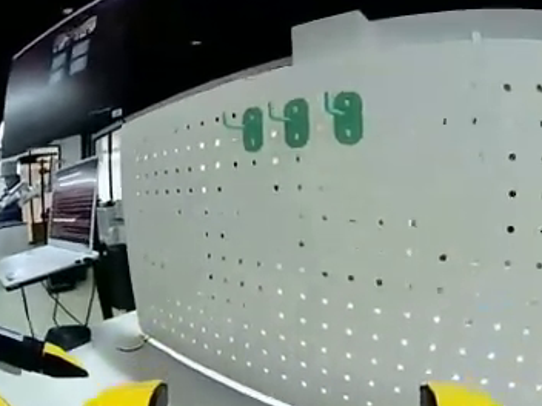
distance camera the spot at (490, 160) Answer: Approx. 19.3 cm
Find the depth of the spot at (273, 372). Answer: Approx. 33.3 cm
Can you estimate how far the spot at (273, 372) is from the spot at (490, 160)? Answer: Approx. 30.7 cm
